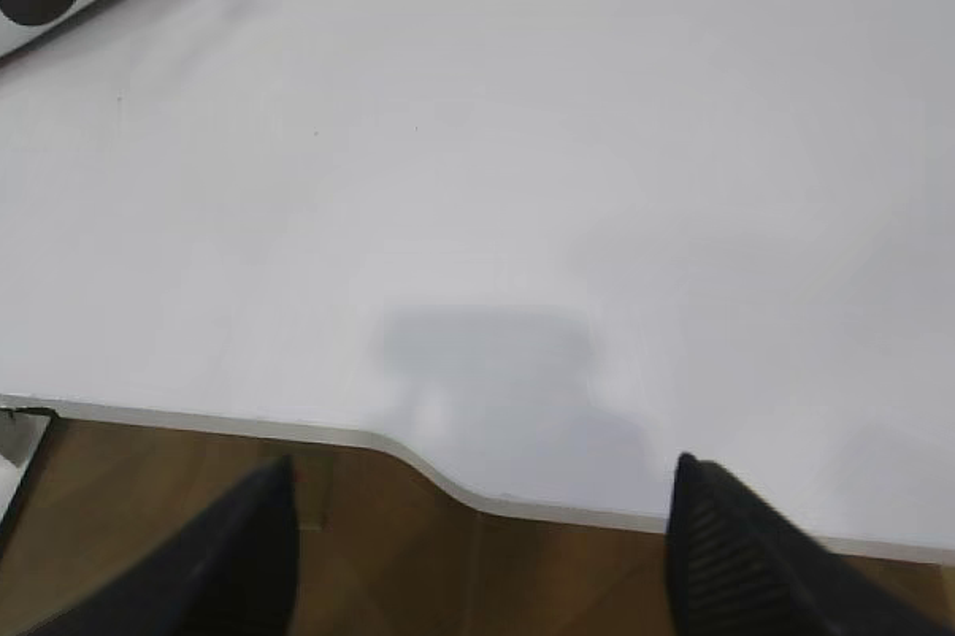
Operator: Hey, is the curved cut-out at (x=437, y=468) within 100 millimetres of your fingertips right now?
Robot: No.
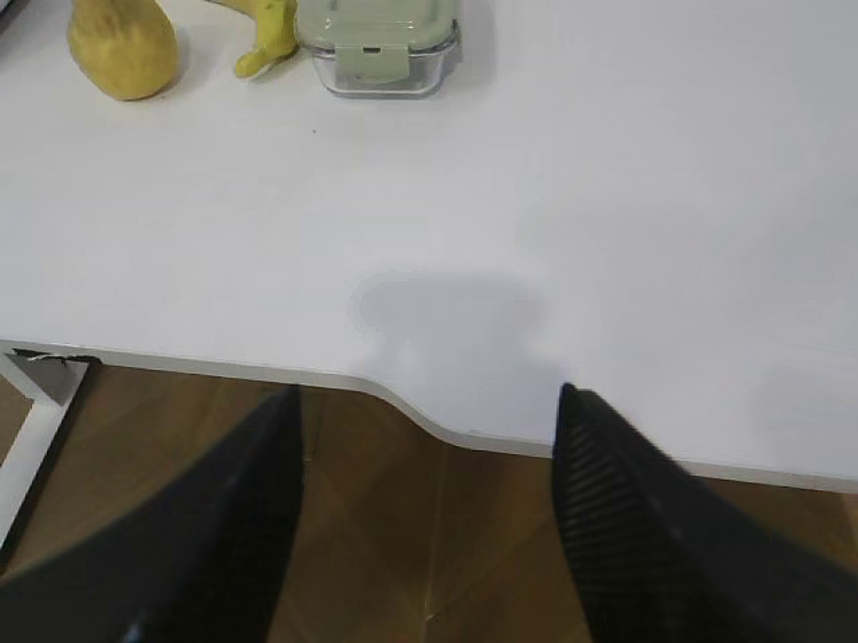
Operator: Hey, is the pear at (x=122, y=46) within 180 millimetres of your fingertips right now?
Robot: No.
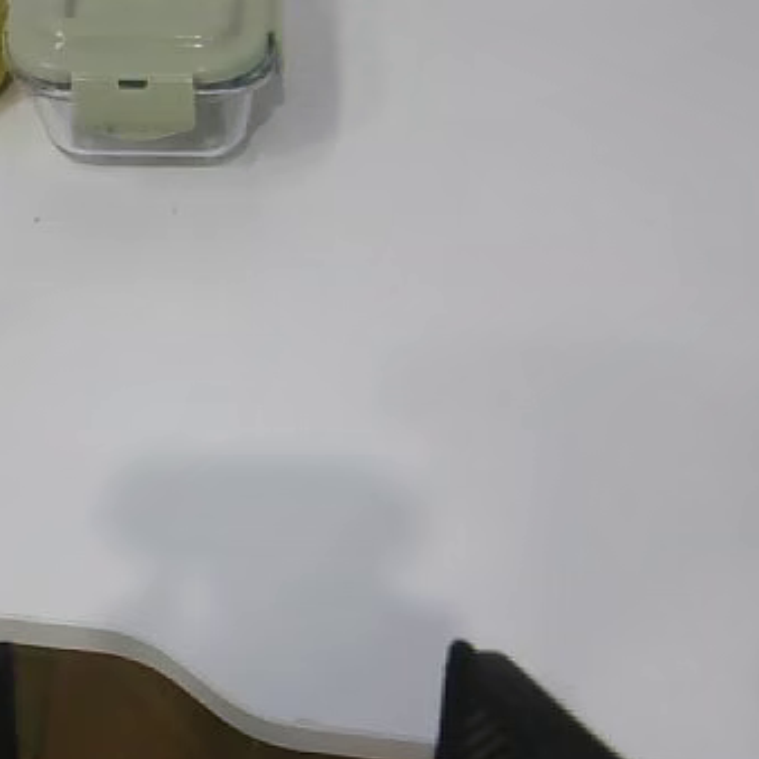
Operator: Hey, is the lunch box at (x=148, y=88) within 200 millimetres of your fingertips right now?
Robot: No.
